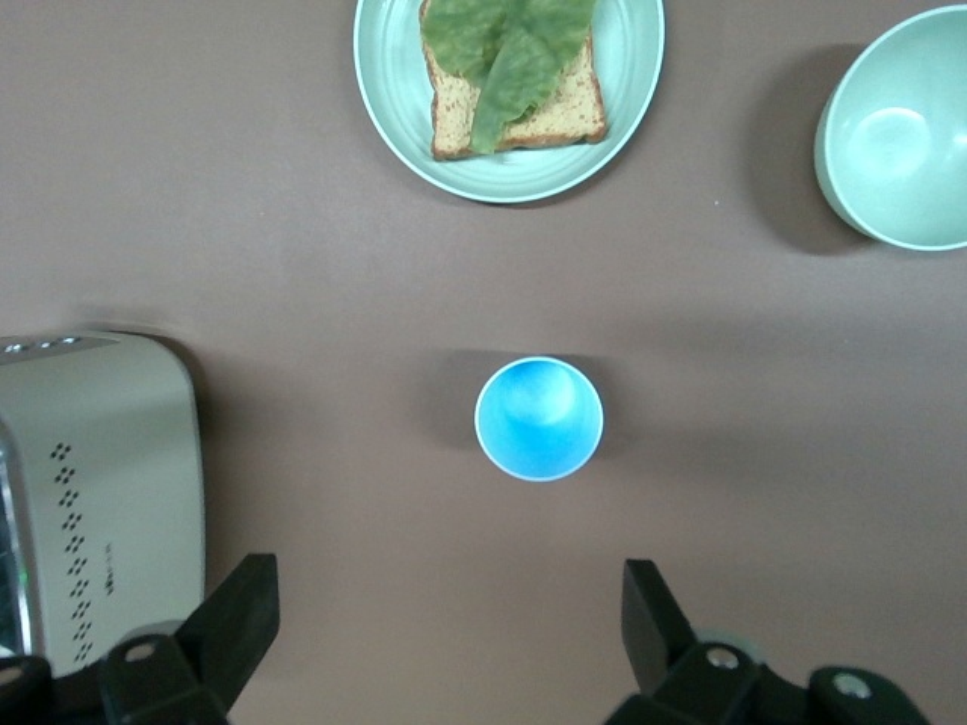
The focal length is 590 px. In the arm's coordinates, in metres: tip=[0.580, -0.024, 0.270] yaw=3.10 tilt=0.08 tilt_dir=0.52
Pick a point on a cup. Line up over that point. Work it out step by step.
Cup: pixel (538, 416)
Going straight down, the gripper lands at: (498, 410)
Offset right in the image: about 0.028 m
Offset up in the image: about -0.009 m
Image right, in the arm's axes = (cos(yaw), sin(yaw)) = (cos(3.10), sin(3.10)) = (-0.999, 0.042)
Image up, in the arm's axes = (-sin(yaw), cos(yaw)) = (-0.042, -0.999)
Move = offset right * image right + offset up * image up = 0.028 * (-0.999, 0.042) + (-0.009) * (-0.042, -0.999) = (-0.028, 0.010) m
Target = tip + move = (0.580, -0.024) + (-0.028, 0.010) = (0.552, -0.014) m
Length of the move = sqrt((-0.028)^2 + 0.010^2) = 0.030 m
Lined up before the move (within 0.02 m)? 0.030 >= 0.02, so no
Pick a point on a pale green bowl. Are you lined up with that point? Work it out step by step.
Pale green bowl: pixel (892, 139)
Going straight down, the gripper lands at: (498, 410)
Offset right in the image: about 0.260 m
Offset up in the image: about 0.178 m
Image right, in the arm's axes = (cos(yaw), sin(yaw)) = (cos(3.10), sin(3.10)) = (-0.999, 0.042)
Image up, in the arm's axes = (-sin(yaw), cos(yaw)) = (-0.042, -0.999)
Move = offset right * image right + offset up * image up = 0.260 * (-0.999, 0.042) + 0.178 * (-0.042, -0.999) = (-0.267, -0.167) m
Target = tip + move = (0.580, -0.024) + (-0.267, -0.167) = (0.313, -0.191) m
Length of the move = sqrt((-0.267)^2 + (-0.167)^2) = 0.315 m
Lined up (within 0.02 m)? 0.315 >= 0.02, so no
